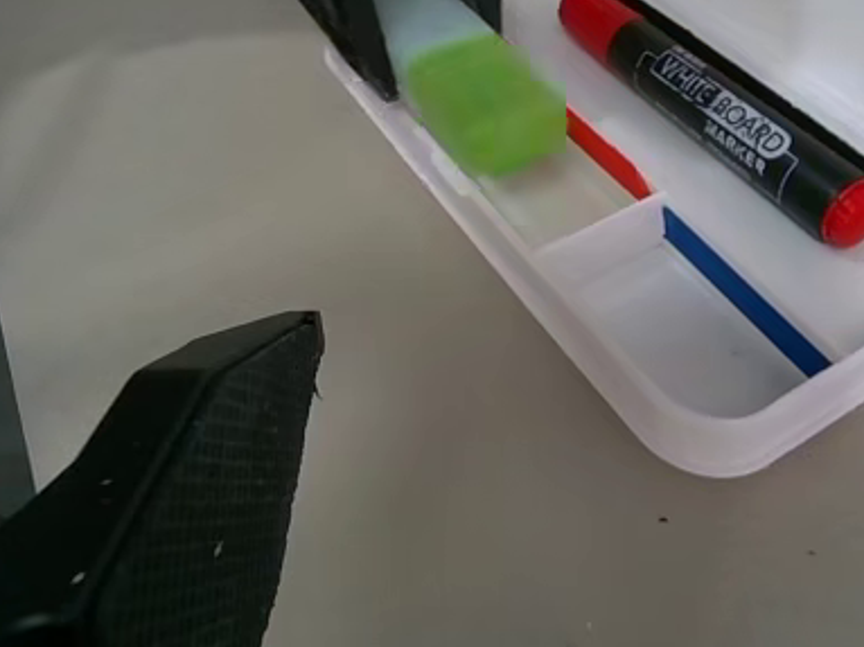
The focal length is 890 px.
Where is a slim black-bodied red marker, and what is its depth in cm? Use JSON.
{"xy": [815, 183], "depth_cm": 21.2}
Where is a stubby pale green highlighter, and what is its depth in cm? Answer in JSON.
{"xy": [472, 91], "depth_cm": 21.6}
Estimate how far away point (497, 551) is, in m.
0.167
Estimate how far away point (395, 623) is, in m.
0.159
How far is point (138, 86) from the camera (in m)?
0.285
